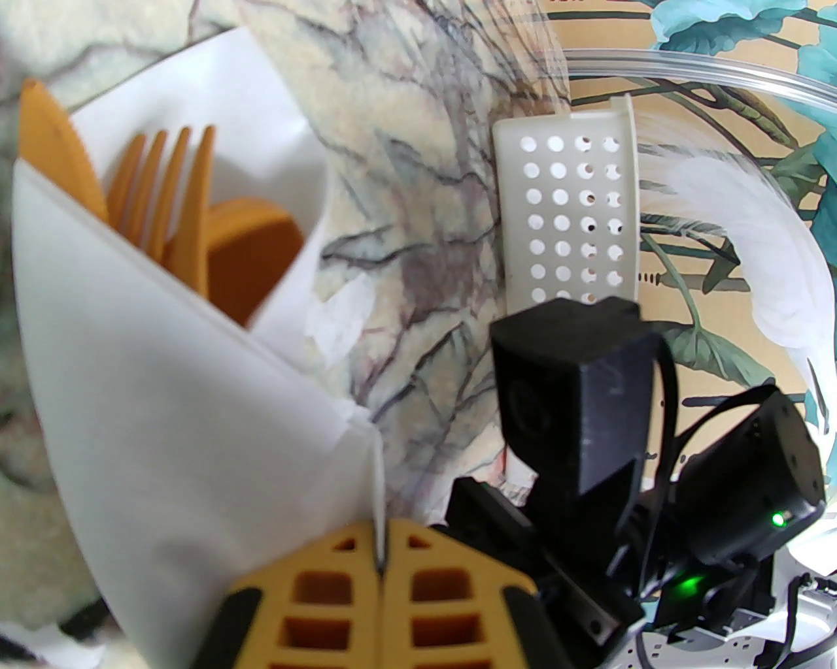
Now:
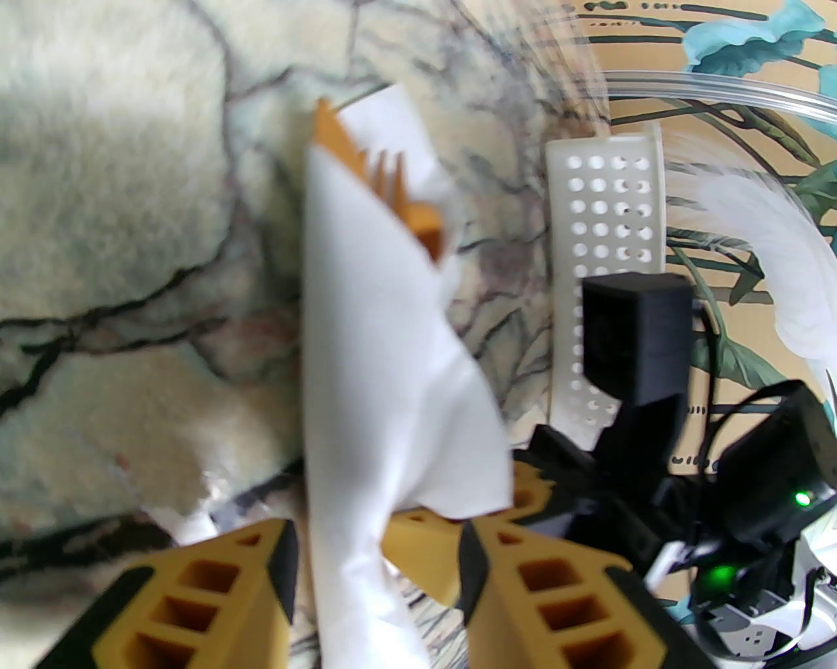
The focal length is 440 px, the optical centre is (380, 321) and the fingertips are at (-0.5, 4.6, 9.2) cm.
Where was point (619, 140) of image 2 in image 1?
[582, 117]
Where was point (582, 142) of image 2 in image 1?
[538, 120]
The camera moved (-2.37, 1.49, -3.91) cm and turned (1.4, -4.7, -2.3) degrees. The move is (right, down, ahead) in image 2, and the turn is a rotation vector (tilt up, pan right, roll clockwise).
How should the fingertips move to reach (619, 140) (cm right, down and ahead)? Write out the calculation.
In image 1: (582, 117)
Lens distortion: too large to triangulate
Depth by eye ~ 22.0 cm
Right of the camera ~ 14.8 cm
Down from the camera ~ -11.1 cm
From the fingertips = (right, down, depth) - fingertips = (14.8, -11.1, 22.0) - (-0.5, 4.6, 9.2) = (15.3, -15.7, 12.8) cm
Between the fingers? no
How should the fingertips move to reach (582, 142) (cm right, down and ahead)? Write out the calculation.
In image 1: (538, 120)
Lens distortion: small
Without the rotation = (538, 120) rotated by (-1.4, 4.7, 2.3) degrees = (586, 134)
Disparity in y = 134 - 142 = -8 px, too small to triangulate
Depth by eye ~ 23.8 cm
Right of the camera ~ 12.9 cm
Down from the camera ~ -11.4 cm
From the fingertips = (right, down, depth) - fingertips = (12.9, -11.4, 23.8) - (-0.5, 4.6, 9.2) = (13.4, -16.0, 14.6) cm
Between the fingers? no
